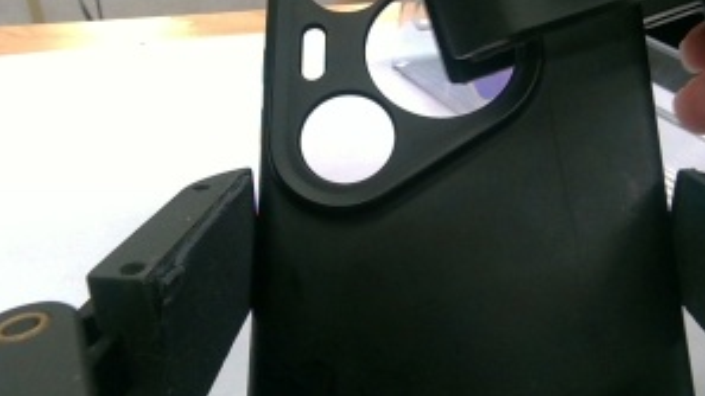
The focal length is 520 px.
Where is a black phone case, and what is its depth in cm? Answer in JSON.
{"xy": [468, 352], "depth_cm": 7.8}
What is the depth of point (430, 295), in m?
0.08
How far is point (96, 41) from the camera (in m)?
0.41
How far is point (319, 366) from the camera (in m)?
0.08
